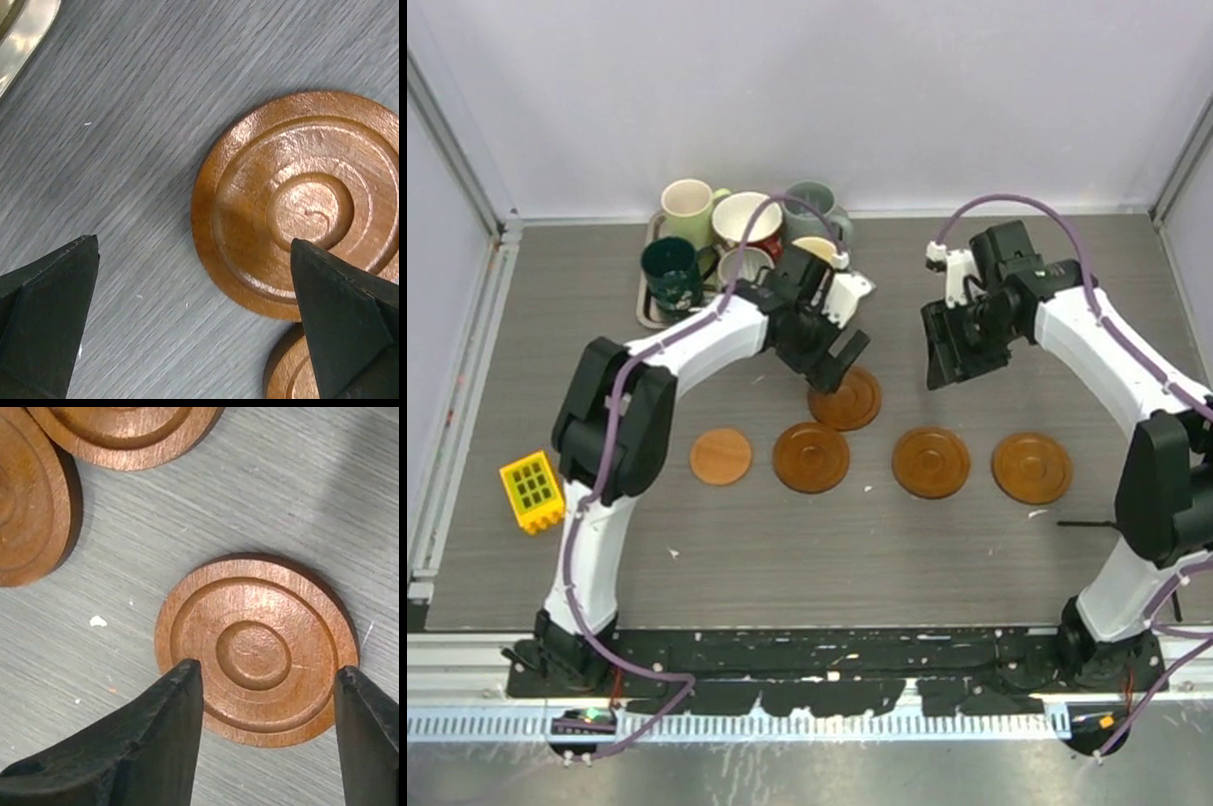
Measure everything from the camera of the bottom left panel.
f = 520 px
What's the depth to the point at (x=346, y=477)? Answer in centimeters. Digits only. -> 22.4
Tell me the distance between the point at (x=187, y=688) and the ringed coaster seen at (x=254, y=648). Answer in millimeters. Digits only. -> 146
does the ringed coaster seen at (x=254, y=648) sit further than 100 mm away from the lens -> yes
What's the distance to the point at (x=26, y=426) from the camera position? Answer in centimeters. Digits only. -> 26.4
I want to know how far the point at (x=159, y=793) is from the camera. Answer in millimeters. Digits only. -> 98
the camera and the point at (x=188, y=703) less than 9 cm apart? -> no
